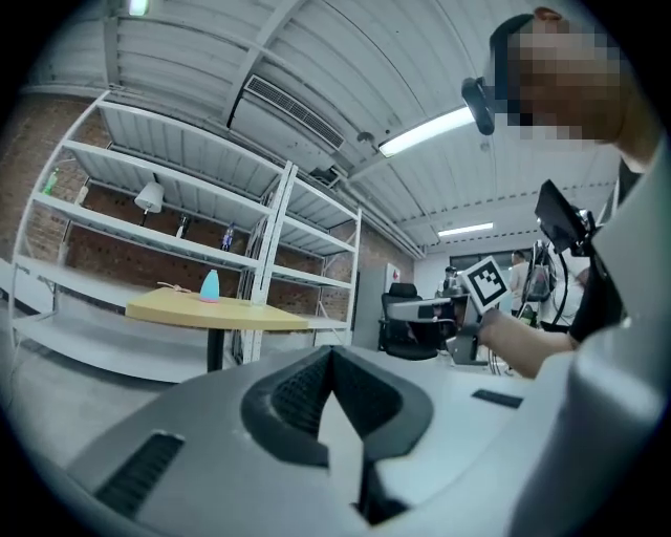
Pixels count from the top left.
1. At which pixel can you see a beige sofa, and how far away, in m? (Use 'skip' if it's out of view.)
skip
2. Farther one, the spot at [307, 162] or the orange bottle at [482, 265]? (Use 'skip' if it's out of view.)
skip
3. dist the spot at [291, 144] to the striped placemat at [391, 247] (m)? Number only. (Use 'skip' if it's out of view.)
skip
